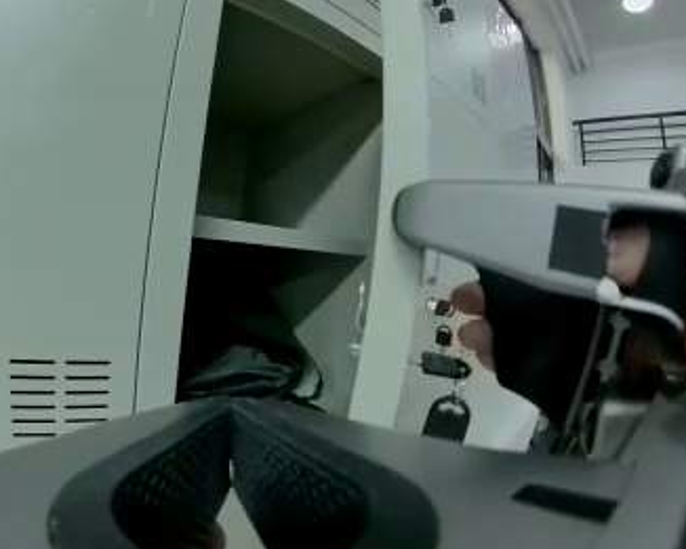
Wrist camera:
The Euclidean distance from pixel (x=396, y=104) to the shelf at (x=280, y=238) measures 20 cm.
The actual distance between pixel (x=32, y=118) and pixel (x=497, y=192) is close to 24 cm.
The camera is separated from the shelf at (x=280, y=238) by 32 cm.
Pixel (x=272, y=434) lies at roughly 9 cm from the camera.
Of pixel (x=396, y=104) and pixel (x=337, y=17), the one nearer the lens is pixel (x=396, y=104).
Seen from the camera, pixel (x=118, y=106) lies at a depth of 15 cm.
